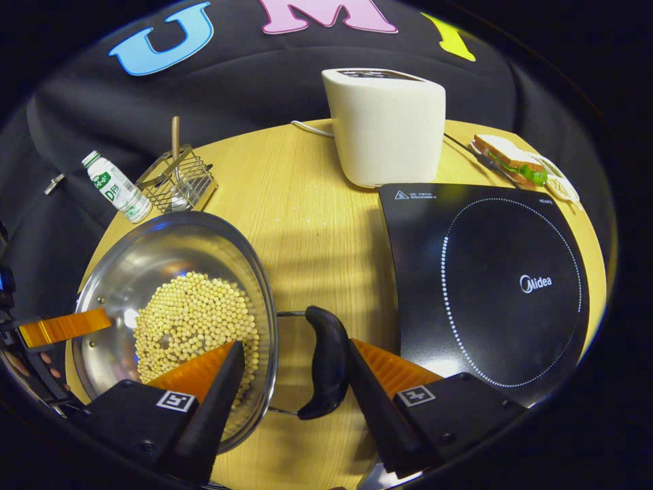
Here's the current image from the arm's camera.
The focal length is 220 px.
Comparing the point at column 293, row 260 with the point at column 403, row 331, the object at greater depth is the point at column 293, row 260.
The point at column 307, row 357 and the pot at column 173, row 307 differ in depth, and the closer of them is the point at column 307, row 357.
The distance from the camera to the point at column 339, row 249 comes out to 0.243 metres.
Between the point at column 232, row 295 and the point at column 314, row 165, the one that comes first in depth is the point at column 232, row 295.
The actual distance between the point at column 339, row 249 and the pot at column 173, row 307 is close to 0.210 metres.
In this image, the depth of the point at column 241, row 358 is roughly 0.119 metres.
The distance separating the point at column 307, row 357 and the point at column 232, row 295 is roughly 0.103 metres.
